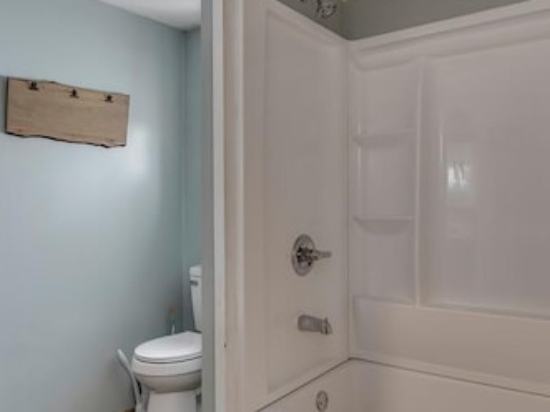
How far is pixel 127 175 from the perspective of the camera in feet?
9.00

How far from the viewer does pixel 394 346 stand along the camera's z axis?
84.3 inches

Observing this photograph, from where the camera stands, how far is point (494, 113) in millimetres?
1924

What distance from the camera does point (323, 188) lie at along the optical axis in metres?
2.12

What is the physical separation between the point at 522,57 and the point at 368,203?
0.90m

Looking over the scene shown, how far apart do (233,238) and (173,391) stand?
109 centimetres

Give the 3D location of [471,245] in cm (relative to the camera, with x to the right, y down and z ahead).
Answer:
(84, 17, 198)

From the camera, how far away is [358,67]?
2.26 meters

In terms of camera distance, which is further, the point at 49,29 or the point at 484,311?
the point at 49,29

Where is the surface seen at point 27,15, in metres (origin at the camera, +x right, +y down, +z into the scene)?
(-1.16, -0.89, 2.30)

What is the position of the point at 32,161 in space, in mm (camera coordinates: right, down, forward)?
(-1153, -209, 2324)

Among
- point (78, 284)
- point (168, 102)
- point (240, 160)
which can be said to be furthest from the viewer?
point (168, 102)

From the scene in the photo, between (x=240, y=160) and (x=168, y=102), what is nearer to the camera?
(x=240, y=160)

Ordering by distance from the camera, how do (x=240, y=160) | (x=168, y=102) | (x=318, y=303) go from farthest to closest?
(x=168, y=102) > (x=318, y=303) > (x=240, y=160)

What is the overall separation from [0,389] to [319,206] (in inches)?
65.7

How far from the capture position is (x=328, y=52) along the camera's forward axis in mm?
2165

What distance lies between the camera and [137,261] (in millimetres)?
2786

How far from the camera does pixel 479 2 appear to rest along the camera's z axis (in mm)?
1898

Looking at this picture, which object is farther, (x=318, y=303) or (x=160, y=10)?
(x=160, y=10)

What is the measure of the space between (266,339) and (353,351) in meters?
0.65

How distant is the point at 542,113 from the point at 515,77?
187 millimetres

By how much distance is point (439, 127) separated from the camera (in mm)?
2057

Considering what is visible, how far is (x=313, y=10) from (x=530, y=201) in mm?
1207
